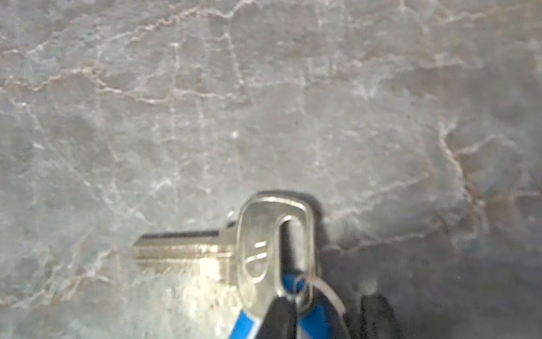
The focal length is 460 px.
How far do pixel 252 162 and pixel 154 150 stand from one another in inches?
1.16

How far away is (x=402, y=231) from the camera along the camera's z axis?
0.099 meters

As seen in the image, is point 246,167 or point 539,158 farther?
point 246,167

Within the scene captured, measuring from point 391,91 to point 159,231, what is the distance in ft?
0.228

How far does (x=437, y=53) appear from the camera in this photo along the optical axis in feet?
0.295

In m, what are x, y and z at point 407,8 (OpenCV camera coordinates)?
(0.029, -0.032, 0.091)

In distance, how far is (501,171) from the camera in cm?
8.8

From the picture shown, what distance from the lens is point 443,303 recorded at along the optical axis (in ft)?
0.319

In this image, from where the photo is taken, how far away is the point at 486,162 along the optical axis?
89mm

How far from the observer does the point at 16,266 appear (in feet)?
0.515

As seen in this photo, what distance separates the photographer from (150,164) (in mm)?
129

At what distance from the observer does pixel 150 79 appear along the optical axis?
0.413ft

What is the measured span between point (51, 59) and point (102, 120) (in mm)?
26

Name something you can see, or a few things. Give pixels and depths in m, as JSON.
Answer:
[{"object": "blue-tagged key", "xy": [260, 247], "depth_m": 0.114}]

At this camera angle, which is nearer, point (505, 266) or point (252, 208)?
point (505, 266)

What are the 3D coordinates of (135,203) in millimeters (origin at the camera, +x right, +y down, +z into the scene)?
(-35, 7, 133)

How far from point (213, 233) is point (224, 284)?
11 mm

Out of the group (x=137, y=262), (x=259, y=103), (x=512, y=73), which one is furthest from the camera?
(x=137, y=262)
